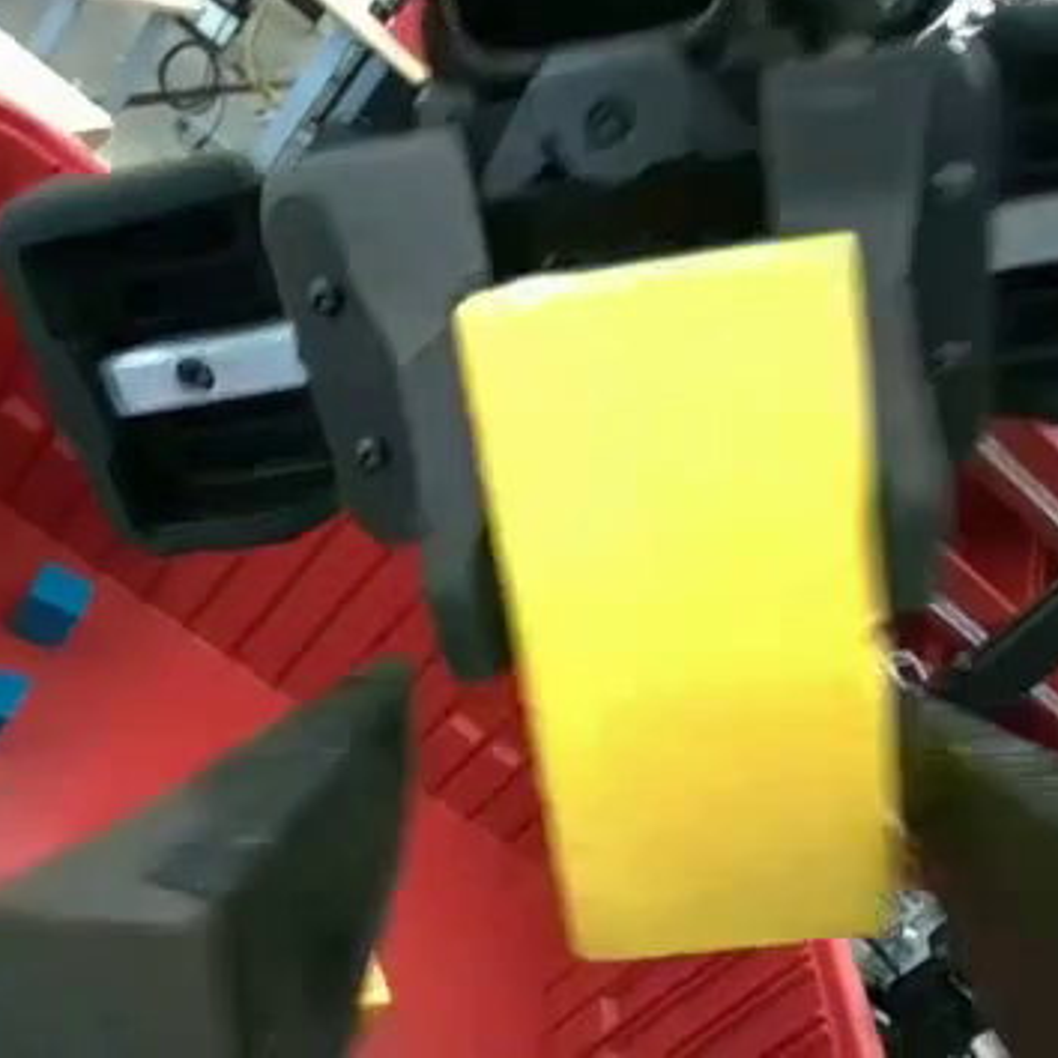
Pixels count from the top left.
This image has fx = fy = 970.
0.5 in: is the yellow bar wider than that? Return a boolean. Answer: true
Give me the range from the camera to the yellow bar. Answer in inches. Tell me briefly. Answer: The camera is 3.1 in from the yellow bar.
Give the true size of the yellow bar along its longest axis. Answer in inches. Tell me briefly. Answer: around 2.4 in
